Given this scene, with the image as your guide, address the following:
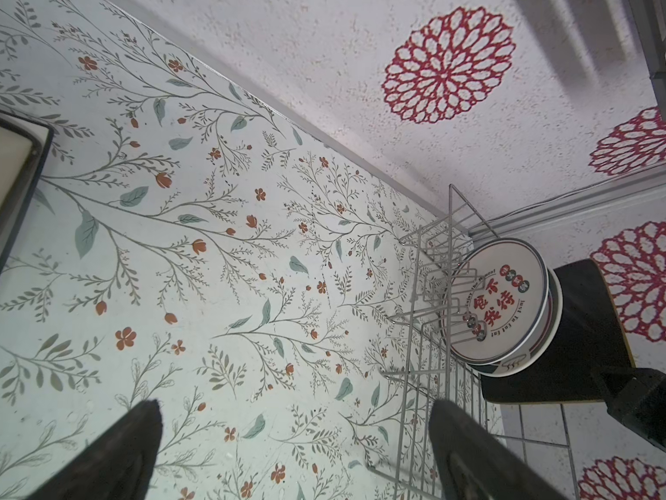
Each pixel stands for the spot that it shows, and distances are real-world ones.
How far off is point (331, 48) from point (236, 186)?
0.755ft

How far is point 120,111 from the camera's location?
0.273 m

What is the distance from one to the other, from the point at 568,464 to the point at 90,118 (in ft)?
3.003

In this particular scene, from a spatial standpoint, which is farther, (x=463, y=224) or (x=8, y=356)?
(x=463, y=224)

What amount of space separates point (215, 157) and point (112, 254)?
0.515 ft

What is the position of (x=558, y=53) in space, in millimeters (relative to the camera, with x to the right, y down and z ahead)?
(297, -246, 433)

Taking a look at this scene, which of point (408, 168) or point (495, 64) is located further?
point (408, 168)

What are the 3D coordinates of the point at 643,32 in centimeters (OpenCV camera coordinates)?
(37.4, -24.8, 41.2)

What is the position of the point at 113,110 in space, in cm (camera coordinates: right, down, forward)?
(-22.3, -13.3, 26.9)

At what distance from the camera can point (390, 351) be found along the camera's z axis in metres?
0.462

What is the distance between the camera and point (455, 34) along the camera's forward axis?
403 mm

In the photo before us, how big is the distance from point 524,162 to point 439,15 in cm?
36.0

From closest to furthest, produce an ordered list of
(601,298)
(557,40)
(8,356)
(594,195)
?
1. (8,356)
2. (557,40)
3. (601,298)
4. (594,195)

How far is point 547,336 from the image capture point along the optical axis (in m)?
0.434

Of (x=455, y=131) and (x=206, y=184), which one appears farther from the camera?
(x=455, y=131)

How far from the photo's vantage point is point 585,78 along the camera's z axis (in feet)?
1.535

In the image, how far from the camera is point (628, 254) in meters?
0.644

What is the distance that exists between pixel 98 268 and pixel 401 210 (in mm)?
501

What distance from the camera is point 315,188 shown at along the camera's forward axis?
442 mm

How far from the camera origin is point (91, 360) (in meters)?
0.210

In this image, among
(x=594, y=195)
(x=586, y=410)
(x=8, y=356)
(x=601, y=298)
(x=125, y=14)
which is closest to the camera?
(x=8, y=356)

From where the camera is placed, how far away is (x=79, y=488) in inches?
2.01

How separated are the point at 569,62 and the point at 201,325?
57.4 cm
